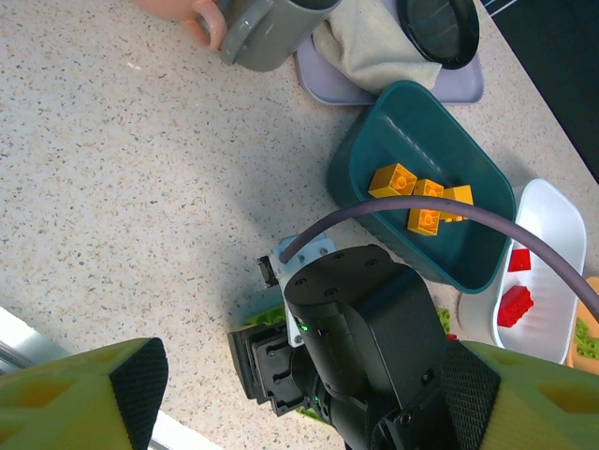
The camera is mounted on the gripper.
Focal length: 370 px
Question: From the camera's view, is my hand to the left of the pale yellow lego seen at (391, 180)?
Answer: yes

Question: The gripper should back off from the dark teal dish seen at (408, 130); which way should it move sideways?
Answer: left

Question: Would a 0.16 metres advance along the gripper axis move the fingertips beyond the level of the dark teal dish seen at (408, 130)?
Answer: no

